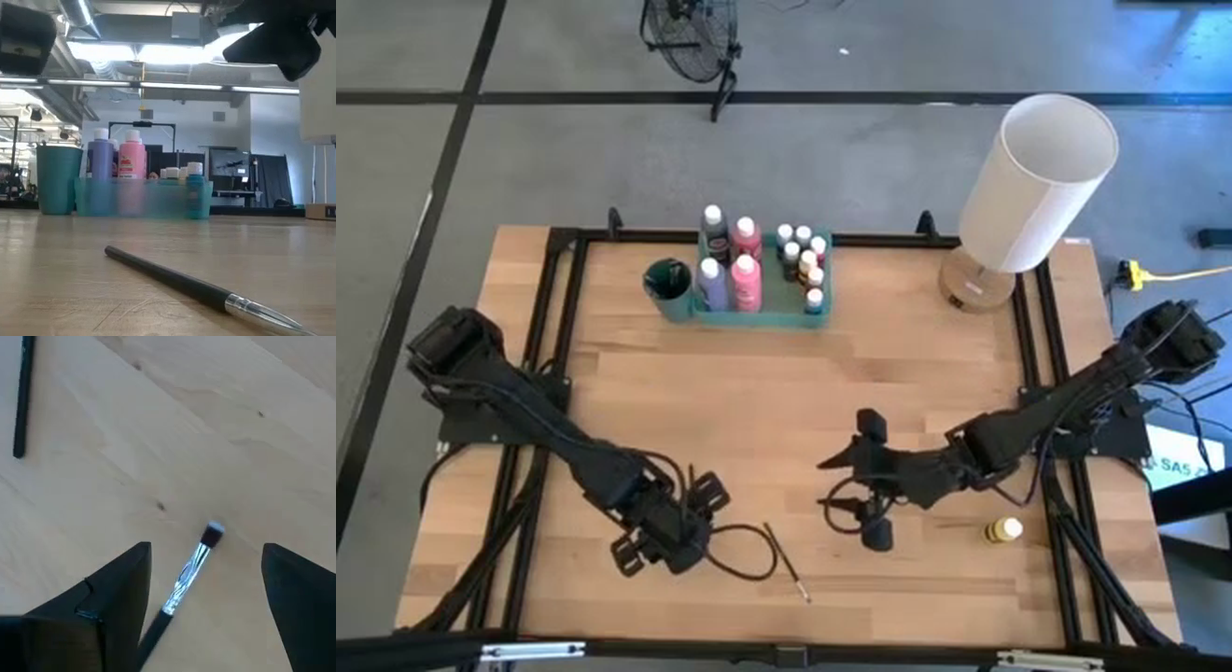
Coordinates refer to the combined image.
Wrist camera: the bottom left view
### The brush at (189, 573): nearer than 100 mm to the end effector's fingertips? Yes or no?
Yes.

